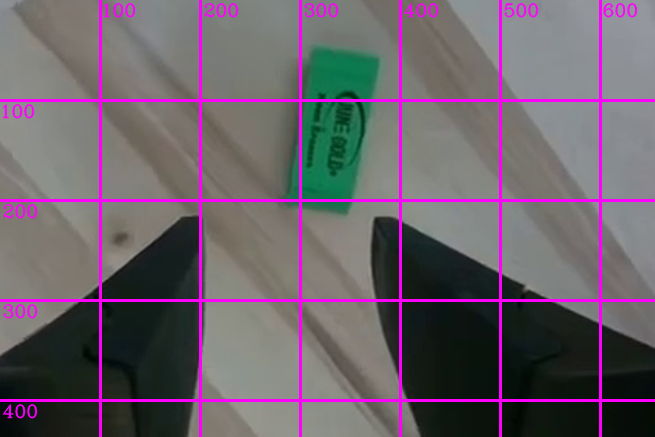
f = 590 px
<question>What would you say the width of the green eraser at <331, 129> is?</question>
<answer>Best guess: 0.8 in.</answer>
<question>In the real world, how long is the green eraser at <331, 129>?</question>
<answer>About 1.9 in.</answer>
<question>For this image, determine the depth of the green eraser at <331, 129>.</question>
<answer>Somewhere near 6.7 in.</answer>
